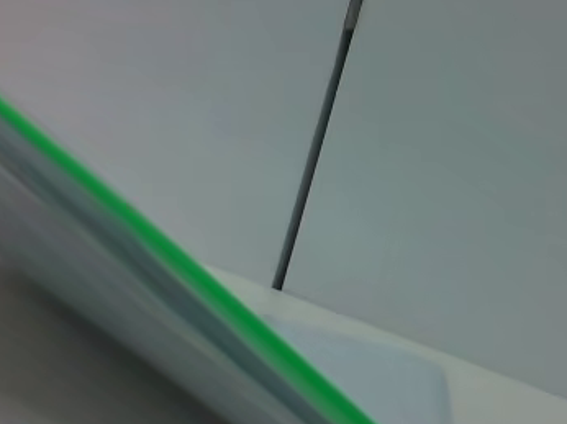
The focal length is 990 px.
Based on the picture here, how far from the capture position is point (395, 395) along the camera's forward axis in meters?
0.373

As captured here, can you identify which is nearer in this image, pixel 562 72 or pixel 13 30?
pixel 562 72

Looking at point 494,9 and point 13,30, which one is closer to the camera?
point 494,9

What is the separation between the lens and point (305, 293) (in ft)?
1.418

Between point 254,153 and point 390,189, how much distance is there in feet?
0.197

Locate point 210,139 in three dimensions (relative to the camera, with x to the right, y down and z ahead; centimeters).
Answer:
(-3.1, -3.1, 42.7)

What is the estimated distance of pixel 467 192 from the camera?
0.403 m

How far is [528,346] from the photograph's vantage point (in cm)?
41.3

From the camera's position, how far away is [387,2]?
1.292 feet

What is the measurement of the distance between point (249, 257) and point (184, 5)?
0.111 meters

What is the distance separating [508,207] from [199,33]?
0.148 m

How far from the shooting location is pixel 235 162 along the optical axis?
1.398 ft

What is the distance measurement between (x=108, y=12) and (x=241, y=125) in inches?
2.91

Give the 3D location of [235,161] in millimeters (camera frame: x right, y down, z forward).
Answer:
(-21, -22, 426)

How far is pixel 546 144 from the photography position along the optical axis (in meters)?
0.390

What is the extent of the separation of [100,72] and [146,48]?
0.079ft

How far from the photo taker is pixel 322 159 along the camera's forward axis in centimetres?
41.6

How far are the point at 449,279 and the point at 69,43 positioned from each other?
0.192 m

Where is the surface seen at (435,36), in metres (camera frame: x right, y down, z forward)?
(0.061, -0.070, 0.392)

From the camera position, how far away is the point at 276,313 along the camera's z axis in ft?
1.361
